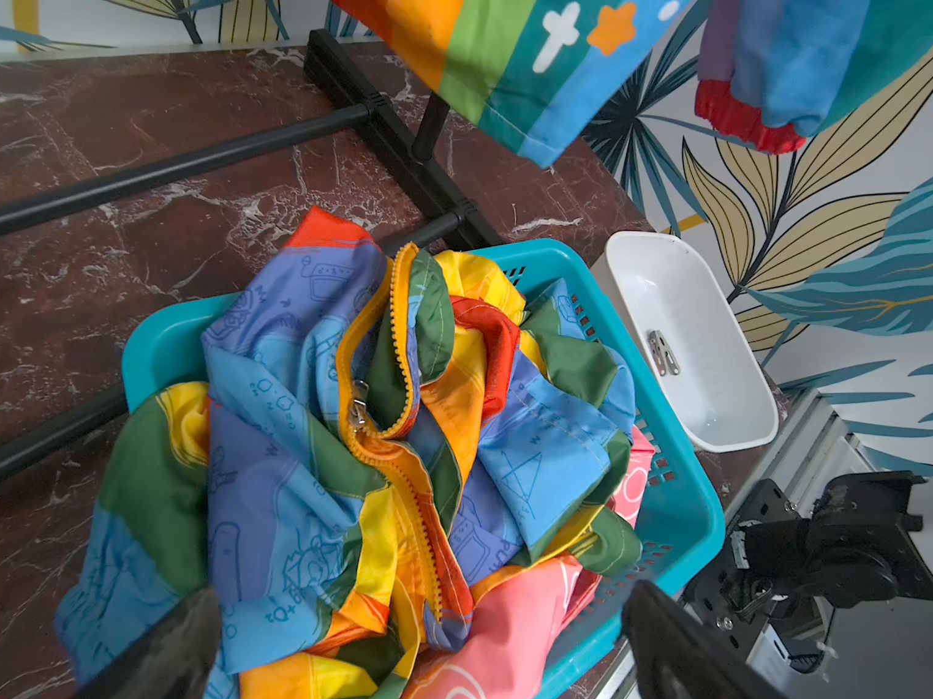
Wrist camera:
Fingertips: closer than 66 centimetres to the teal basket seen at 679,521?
yes
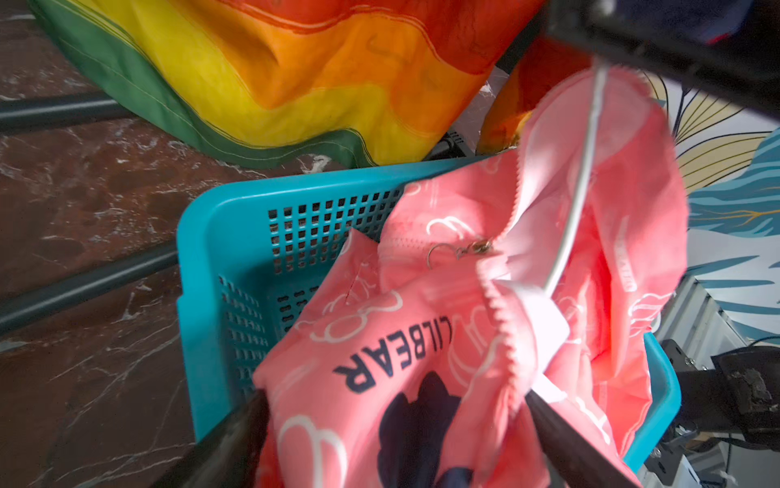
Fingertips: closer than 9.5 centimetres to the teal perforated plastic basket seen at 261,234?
no
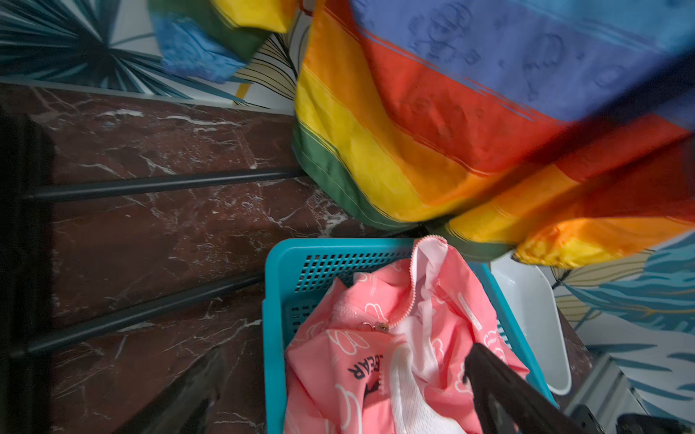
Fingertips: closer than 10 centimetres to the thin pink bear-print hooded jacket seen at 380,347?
no
